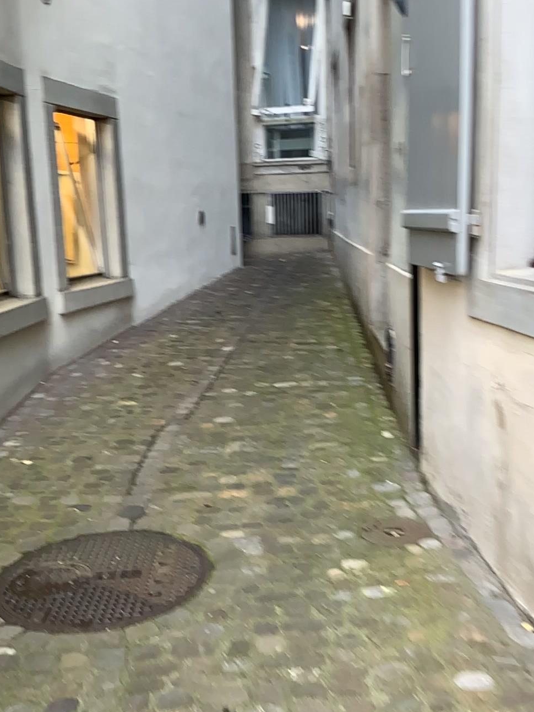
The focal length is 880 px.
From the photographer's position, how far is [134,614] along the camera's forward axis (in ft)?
8.94

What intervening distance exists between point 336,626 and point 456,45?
1.88m

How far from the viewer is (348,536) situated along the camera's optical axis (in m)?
3.22

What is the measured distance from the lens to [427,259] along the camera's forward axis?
3181 mm

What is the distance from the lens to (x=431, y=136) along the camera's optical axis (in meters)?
3.06

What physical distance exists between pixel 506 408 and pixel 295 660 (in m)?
0.99

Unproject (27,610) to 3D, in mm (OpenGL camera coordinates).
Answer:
(-753, -801, -2770)

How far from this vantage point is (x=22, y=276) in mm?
4965

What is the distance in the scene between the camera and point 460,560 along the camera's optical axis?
2988 millimetres

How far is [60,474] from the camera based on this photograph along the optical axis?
397 centimetres

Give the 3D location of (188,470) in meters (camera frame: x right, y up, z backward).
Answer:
(-0.36, -0.52, -3.98)

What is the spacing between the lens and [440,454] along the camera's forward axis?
11.5 ft

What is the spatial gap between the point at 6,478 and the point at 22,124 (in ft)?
6.89

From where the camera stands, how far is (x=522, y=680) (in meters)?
2.28

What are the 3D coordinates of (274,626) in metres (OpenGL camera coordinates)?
(0.02, -0.81, -2.60)
